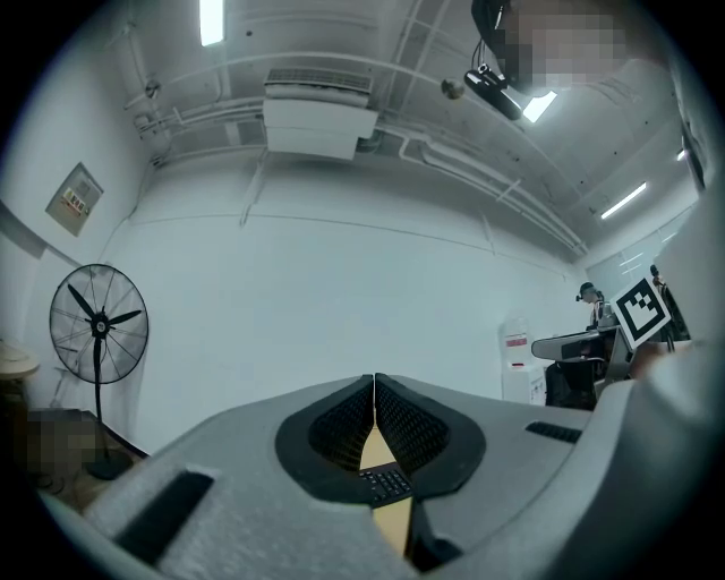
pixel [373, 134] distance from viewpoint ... 126 cm
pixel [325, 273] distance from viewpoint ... 117 cm
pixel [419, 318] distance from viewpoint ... 123 cm
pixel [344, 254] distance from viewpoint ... 126 cm
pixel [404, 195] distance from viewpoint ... 169 cm
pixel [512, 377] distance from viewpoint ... 116 cm
